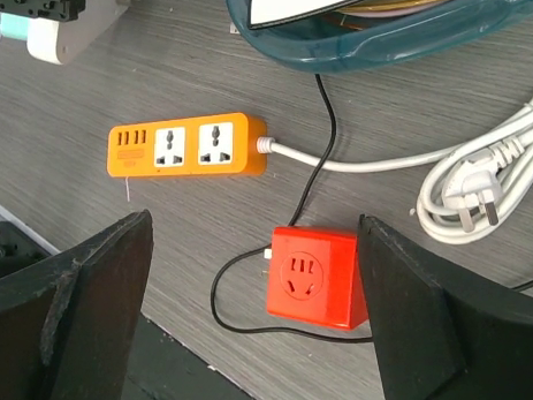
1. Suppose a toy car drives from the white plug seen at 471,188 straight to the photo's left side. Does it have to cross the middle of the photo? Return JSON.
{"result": "yes"}
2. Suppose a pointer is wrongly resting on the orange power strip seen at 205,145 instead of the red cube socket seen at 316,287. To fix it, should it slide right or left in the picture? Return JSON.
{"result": "right"}
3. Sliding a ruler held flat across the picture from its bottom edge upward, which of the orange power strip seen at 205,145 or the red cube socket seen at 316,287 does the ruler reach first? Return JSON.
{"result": "the red cube socket"}
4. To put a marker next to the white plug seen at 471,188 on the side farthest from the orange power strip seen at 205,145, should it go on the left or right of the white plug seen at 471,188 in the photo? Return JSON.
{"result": "right"}
